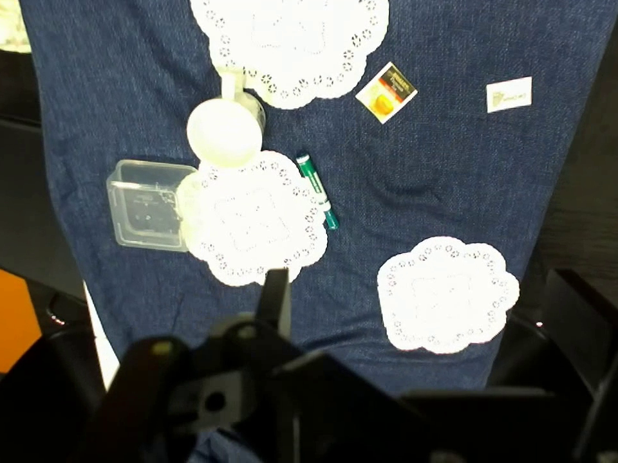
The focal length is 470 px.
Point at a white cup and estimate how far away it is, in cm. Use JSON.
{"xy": [227, 119], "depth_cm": 59.4}
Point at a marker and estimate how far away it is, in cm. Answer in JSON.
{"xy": [304, 163], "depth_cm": 70.0}
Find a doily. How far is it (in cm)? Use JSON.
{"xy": [299, 42], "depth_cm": 61.9}
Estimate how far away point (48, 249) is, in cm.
108.6
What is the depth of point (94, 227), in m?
0.783
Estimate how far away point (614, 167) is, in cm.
143.1
